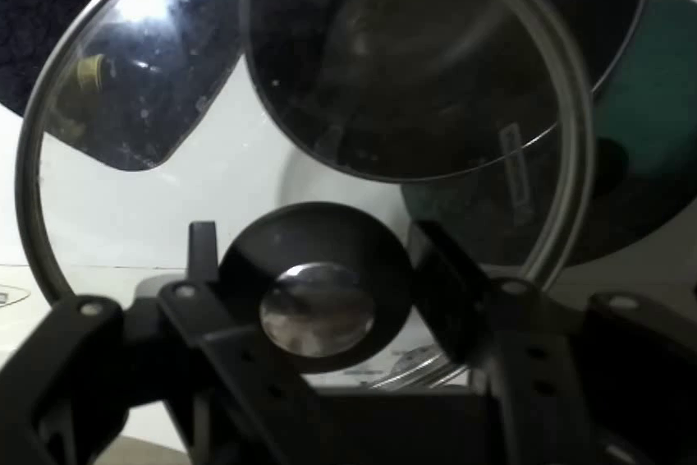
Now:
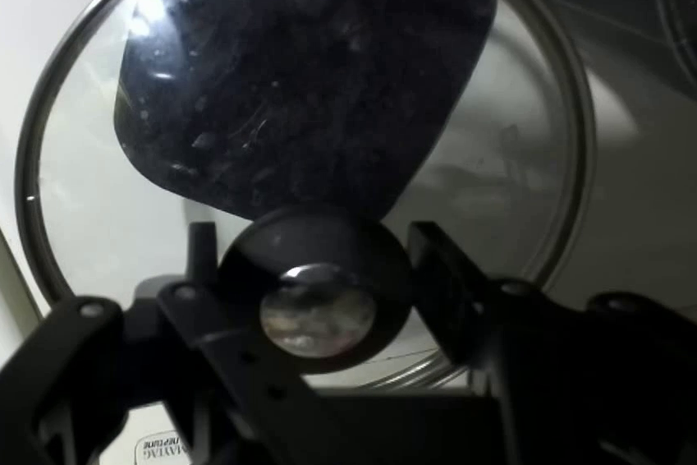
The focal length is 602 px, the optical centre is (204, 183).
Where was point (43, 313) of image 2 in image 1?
out of view
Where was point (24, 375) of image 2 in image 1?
on the gripper
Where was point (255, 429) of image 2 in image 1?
on the gripper
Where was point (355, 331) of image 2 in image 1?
moved
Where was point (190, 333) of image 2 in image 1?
on the gripper
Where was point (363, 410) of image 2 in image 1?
on the gripper
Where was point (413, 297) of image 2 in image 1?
on the gripper
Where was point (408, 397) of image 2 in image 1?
on the gripper
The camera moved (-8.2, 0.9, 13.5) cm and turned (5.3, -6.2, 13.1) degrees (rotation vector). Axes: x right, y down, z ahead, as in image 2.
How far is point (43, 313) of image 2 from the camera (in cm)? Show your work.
In image 1: out of view, so can't triangulate
Estimated depth ≈ 36.3 cm
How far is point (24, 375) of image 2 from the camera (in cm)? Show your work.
In image 1: it moves with the camera, so can't triangulate
Estimated depth ≈ 9.8 cm
